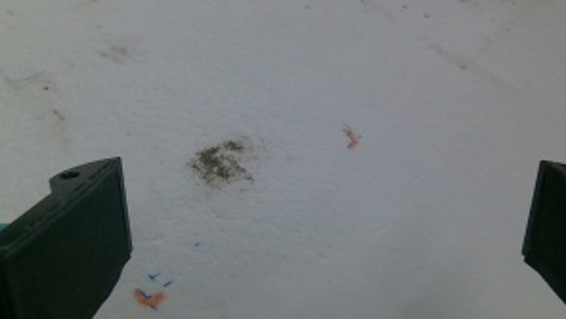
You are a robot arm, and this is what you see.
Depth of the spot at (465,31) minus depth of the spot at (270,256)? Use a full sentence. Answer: The depth gap between the spot at (270,256) and the farther spot at (465,31) is 0.109 m.
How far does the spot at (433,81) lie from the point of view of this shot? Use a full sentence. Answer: The distance between the lens and the spot at (433,81) is 0.211 m.
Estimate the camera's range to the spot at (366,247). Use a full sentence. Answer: The estimated depth of the spot at (366,247) from the camera is 0.147 m.
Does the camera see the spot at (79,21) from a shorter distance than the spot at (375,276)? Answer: No.
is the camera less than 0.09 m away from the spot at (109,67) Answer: No.
